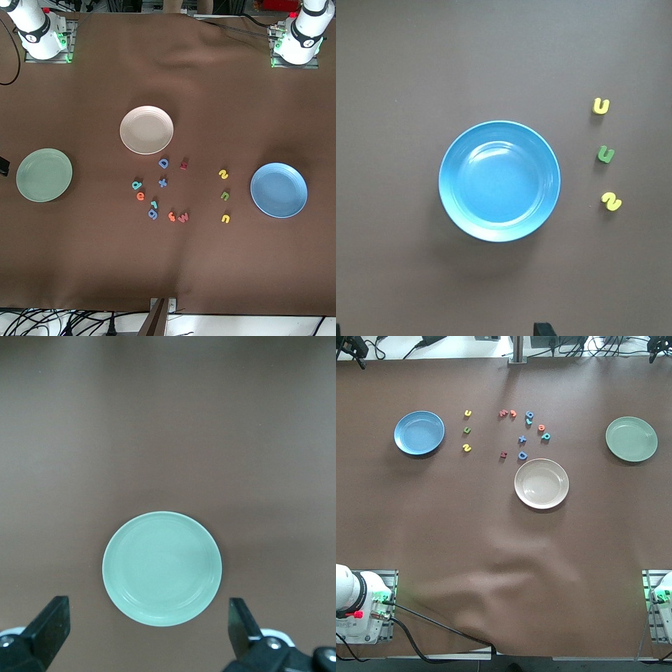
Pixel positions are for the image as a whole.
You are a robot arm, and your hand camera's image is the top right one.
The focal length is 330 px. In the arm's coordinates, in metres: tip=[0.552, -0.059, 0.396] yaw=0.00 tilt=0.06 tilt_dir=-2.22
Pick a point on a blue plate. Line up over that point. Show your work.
Blue plate: at (500, 181)
Going straight down, the gripper lands at: (460, 212)
Offset right in the picture: about 0.066 m
Offset up in the picture: about 0.050 m
Picture right, in the arm's axes = (cos(yaw), sin(yaw)) = (cos(0.00), sin(0.00)) = (1.000, 0.000)
Picture up, in the arm's axes = (-sin(yaw), cos(yaw)) = (0.000, 1.000)
Move = offset right * picture right + offset up * picture up = 0.066 * (1.000, 0.000) + 0.050 * (0.000, 1.000) = (0.066, 0.050) m
Goal = tip + move = (0.552, -0.059) + (0.066, 0.050) = (0.618, -0.009) m
Distance to move = sqrt(0.066^2 + 0.050^2) = 0.083 m
Lined up before the move (within 0.02 m)? 0.083 >= 0.02, so no
